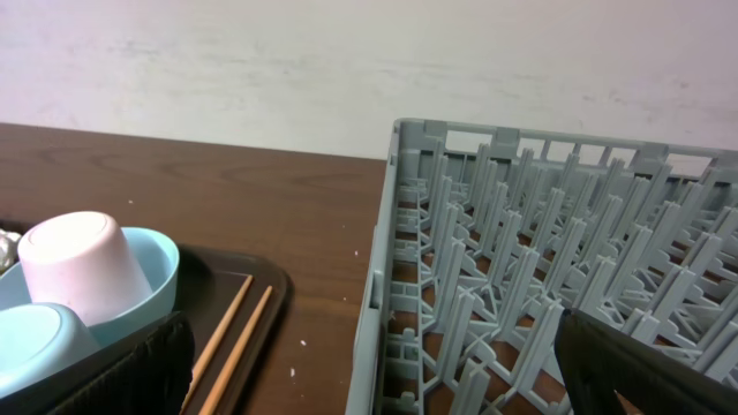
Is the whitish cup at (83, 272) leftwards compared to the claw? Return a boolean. True
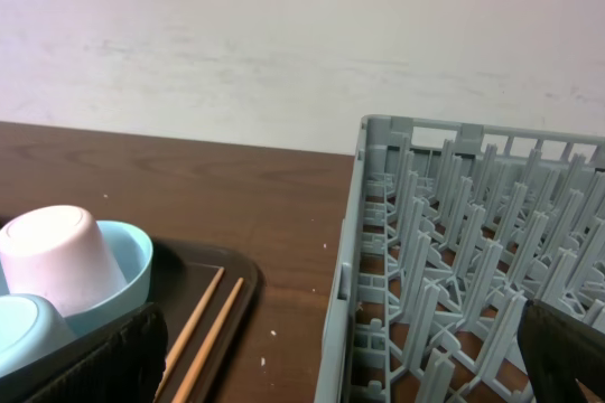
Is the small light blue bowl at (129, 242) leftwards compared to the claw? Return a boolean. True
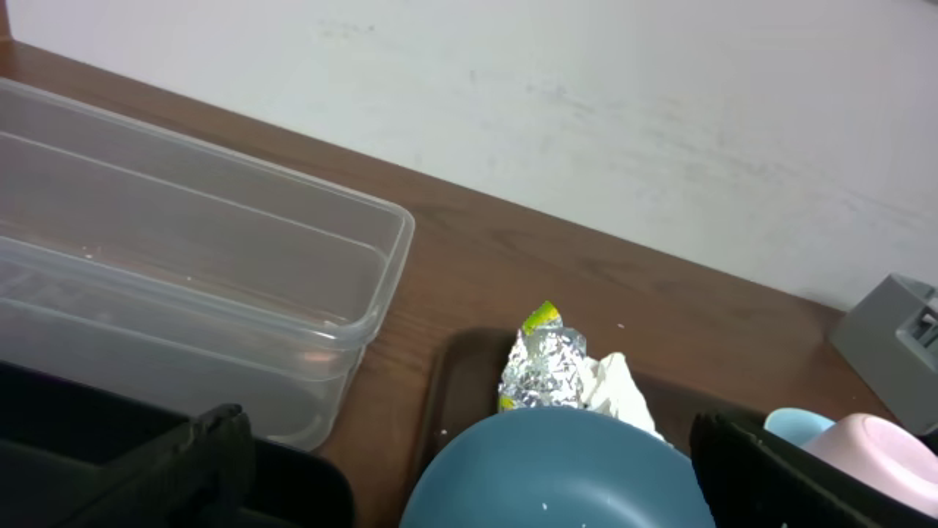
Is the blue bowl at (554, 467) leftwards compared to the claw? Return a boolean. False
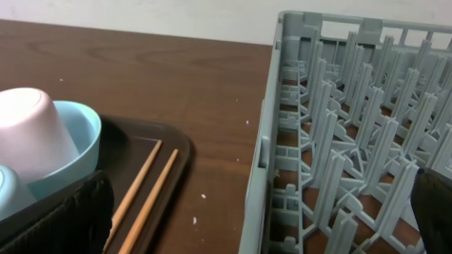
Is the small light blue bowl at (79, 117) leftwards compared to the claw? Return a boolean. True
